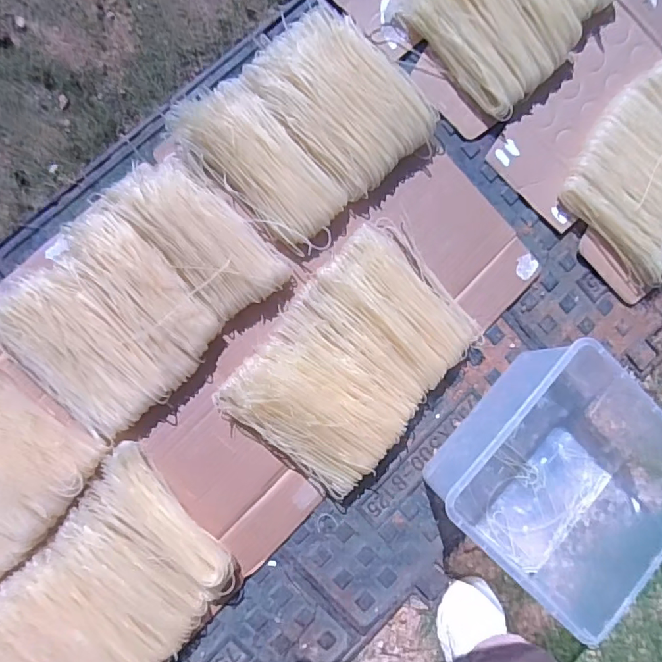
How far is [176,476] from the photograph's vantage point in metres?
0.69

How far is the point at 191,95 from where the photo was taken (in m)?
0.69

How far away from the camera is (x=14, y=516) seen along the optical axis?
0.61m

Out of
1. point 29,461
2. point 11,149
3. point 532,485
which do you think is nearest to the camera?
point 29,461

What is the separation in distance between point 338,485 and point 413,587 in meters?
0.20

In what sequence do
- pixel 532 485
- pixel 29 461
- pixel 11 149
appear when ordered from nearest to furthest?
pixel 29 461 < pixel 11 149 < pixel 532 485

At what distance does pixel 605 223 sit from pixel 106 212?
72.7cm

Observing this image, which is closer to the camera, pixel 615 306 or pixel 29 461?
pixel 29 461

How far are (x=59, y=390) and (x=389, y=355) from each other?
44.1 cm

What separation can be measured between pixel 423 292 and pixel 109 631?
2.004 feet

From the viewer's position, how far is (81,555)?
646 millimetres

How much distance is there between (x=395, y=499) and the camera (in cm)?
76.0

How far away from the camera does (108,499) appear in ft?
2.16

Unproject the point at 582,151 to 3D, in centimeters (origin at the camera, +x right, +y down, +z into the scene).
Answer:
(39.8, -28.6, 80.3)

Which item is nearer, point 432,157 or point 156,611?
point 156,611

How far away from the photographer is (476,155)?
2.605 feet

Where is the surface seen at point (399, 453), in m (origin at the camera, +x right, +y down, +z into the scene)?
(0.104, 0.184, 0.763)

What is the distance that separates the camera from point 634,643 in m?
0.84

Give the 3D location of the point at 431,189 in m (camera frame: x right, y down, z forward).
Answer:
(0.152, -0.215, 0.766)

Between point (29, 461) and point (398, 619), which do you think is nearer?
point (29, 461)

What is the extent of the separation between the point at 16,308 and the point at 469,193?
0.65 m

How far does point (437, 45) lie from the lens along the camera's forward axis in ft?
2.48

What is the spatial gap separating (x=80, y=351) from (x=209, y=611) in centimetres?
39.3
